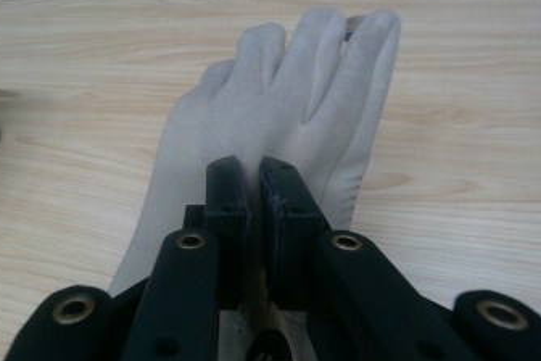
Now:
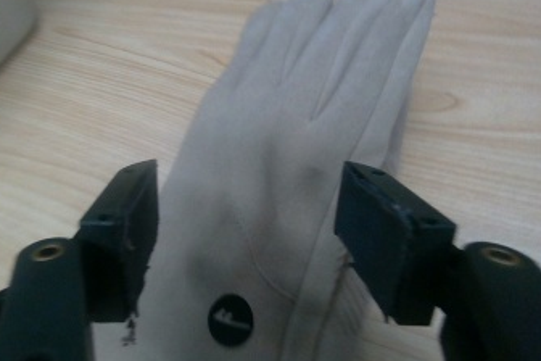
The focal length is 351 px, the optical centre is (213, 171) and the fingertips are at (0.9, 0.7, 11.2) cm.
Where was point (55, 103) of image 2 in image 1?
[22, 205]
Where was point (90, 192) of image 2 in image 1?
[61, 279]
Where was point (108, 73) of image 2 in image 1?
[66, 174]
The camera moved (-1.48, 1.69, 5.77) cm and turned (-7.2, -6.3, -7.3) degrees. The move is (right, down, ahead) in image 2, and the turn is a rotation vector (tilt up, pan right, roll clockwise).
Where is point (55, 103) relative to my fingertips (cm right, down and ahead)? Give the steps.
Match in image 1: (22, 205)
Lens distortion: small
With the camera's turn undone = (22, 205) rotated by (7.2, 6.3, 7.3) degrees = (69, 139)
Shift in y = 139 - 103 = 36 px
Pixels from centre = 139 - 171 = -32 px
Depth = (focal length * move down - pixels from centre * move ahead) / shift = (351 * 1.69 - (-32) * 5.77) / 36 = (593.19 - (-184.64)) / 36 = 777.83 / 36 = 21.6 cm
Right of the camera = (x - centre x) * depth / focal length = (55 - 213) * 21.6 / 351 = -9.7 cm
Down from the camera = (y - centre y) * depth / focal length = (103 - 171) * 21.6 / 351 = -4.2 cm
From the fingertips = (right, down, depth) - fingertips = (-9.7, -4.2, 21.6) - (0.9, 0.7, 11.2) = (-10.6, -4.9, 10.4) cm
Between the fingers? no
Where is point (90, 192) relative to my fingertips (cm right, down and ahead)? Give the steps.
Match in image 1: (61, 279)
Lens distortion: small
With the camera's turn undone = (61, 279) rotated by (7.2, 6.3, 7.3) degrees = (99, 213)
Shift in y = 213 - 192 = 21 px
Pixels from centre = 213 - 171 = 42 px
Depth = (focal length * move down - pixels from centre * move ahead) / shift = (351 * 1.69 - 42 * 5.77) / 21 = (593.19 - 242.34) / 21 = 350.85 / 21 = 16.7 cm
Right of the camera = (x - centre x) * depth / focal length = (90 - 213) * 16.7 / 351 = -5.9 cm
Down from the camera = (y - centre y) * depth / focal length = (192 - 171) * 16.7 / 351 = 1.0 cm
From the fingertips = (right, down, depth) - fingertips = (-5.9, 1.0, 16.7) - (0.9, 0.7, 11.2) = (-6.8, 0.3, 5.5) cm
Between the fingers? no
